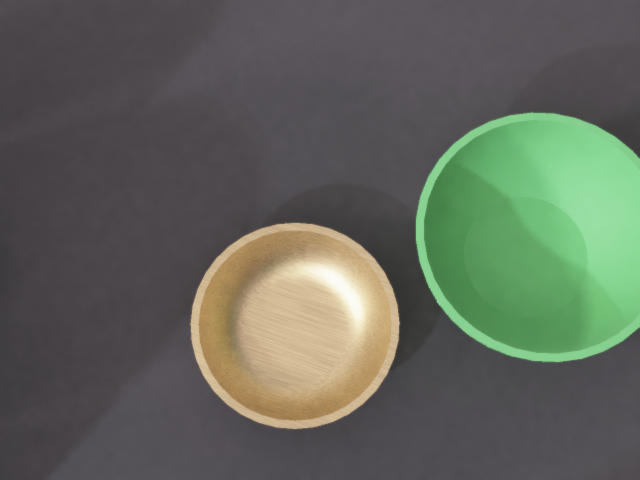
1. Please report the distance between the lens and the bowl seen at (x=295, y=325).
A. 178.5 cm B. 41.7 cm C. 86.3 cm
B.
2. Camera distance of pixel (x=52, y=83)?
A. 44.7 cm B. 70.4 cm C. 110.9 cm D. 28.4 cm
A.
3. Between pixel (x=104, y=299) and the bowl seen at (x=295, y=325), what's the distance?
A. 5.5 cm B. 11.1 cm C. 7.8 cm D. 3.9 cm
C.
4. distance camera pixel (x=575, y=223)
A. 12.4 cm B. 42.9 cm C. 23.1 cm D. 6.7 cm
B.
5. What's the distance from my viewpoint to pixel (x=297, y=106)?
A. 15.4 cm B. 26.2 cm C. 75.8 cm D. 44.6 cm
D.
6. Estimate the camera's range to pixel (x=104, y=299).
A. 65.1 cm B. 99.9 cm C. 42.3 cm D. 27.6 cm
C.
7. At what distance from the camera does pixel (x=525, y=165) appear?
A. 42.5 cm B. 19.4 cm
A.
